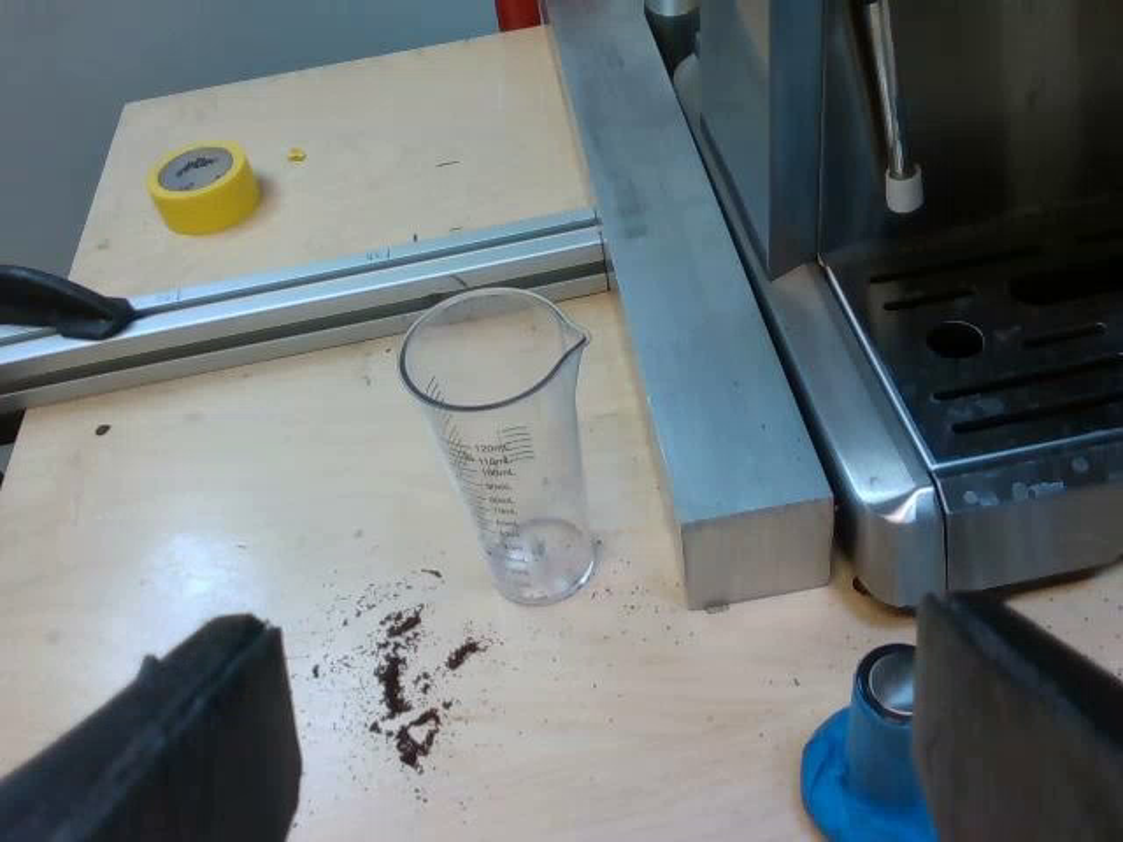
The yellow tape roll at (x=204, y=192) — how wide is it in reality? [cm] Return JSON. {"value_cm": 5.2}
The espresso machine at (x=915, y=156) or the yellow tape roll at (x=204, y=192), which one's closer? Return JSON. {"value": "espresso machine"}
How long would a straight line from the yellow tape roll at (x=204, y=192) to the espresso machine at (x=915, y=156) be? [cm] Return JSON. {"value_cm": 36.4}
